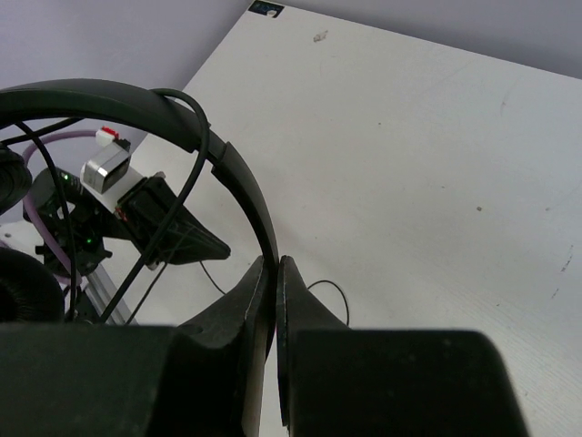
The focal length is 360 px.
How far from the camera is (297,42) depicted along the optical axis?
73.8 cm

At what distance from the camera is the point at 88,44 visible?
71.2 centimetres

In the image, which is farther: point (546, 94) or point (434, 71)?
point (434, 71)

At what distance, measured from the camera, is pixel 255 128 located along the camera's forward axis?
698 mm

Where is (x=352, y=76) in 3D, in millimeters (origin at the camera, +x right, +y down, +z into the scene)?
(110, -265, 639)

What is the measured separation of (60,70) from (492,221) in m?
0.82

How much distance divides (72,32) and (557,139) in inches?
33.27

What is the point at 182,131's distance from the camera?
0.331 feet

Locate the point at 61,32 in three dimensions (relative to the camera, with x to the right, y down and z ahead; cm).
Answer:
(-44.0, -36.6, 67.3)

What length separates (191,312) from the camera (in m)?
0.60

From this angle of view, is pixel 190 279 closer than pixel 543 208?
No

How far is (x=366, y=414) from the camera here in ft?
0.10

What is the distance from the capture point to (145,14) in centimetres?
75.3

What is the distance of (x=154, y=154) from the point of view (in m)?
0.81

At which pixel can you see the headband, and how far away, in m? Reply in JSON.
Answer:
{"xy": [135, 105], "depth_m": 0.097}

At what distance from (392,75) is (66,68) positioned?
0.64 meters

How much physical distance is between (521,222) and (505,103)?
0.18 m

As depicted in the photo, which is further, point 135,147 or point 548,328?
point 135,147
